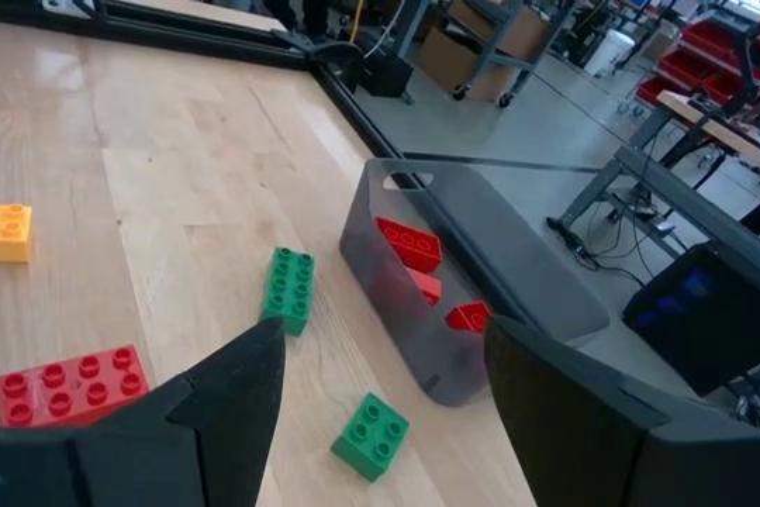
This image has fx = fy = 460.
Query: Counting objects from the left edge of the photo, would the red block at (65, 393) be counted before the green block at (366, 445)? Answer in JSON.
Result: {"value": "yes"}
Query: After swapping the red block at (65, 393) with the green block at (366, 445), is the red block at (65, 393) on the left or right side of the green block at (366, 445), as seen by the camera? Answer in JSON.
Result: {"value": "right"}
